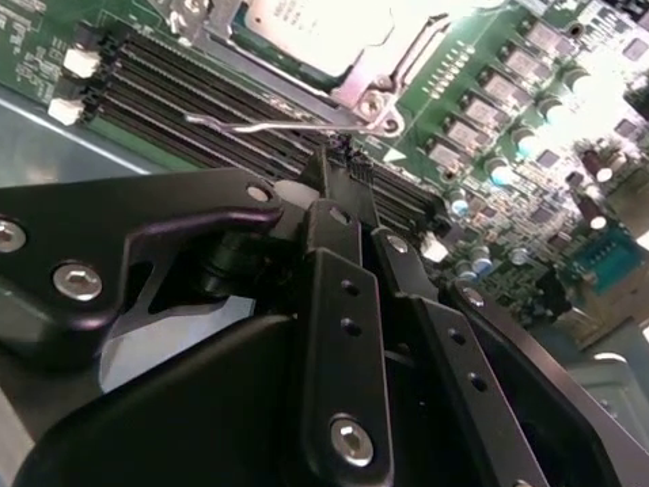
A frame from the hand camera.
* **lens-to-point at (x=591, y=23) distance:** 6.9 inches
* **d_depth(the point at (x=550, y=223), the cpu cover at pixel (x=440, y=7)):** 2.2 inches
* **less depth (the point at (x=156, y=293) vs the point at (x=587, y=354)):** the point at (x=156, y=293)
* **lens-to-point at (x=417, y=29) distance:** 6.8 inches
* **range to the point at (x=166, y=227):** 3.5 inches
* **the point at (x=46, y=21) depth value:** 7.1 inches
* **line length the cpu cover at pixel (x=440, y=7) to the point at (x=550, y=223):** 4.1 inches
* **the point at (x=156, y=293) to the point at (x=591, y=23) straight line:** 6.4 inches
